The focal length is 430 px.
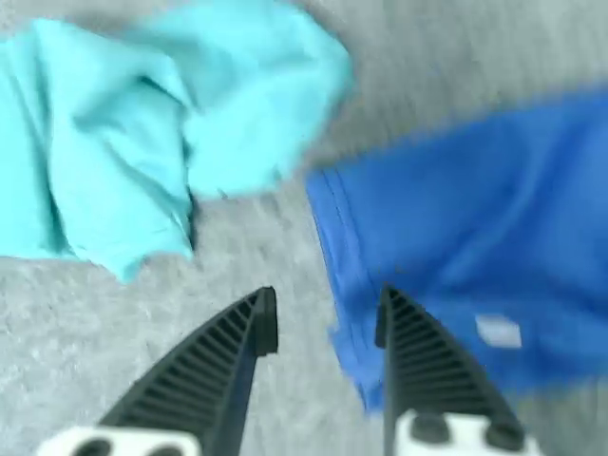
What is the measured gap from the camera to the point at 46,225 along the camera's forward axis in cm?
23.7

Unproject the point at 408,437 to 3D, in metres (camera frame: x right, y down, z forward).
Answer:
(0.018, 0.035, 0.073)

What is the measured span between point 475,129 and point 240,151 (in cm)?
12.5

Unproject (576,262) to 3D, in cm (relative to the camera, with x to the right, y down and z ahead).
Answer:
(14.0, 1.7, 22.1)

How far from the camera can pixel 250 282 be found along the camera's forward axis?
252 mm

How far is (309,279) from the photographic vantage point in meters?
0.25

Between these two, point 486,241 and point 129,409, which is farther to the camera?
point 486,241

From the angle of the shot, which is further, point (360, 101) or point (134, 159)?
point (360, 101)

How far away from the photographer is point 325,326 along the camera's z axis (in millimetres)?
247

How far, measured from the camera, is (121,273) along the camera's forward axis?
239 mm

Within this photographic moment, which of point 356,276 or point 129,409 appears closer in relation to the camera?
point 129,409

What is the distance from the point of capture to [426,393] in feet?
0.28

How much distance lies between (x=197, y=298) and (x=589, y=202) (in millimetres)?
220

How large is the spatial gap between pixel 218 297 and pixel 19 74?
164 millimetres

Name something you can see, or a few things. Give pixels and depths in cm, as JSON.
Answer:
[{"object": "teal shirt", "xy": [142, 123], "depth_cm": 21.3}]

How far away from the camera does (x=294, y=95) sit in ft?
0.67

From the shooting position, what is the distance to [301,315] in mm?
248

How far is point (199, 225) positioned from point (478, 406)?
0.662 ft
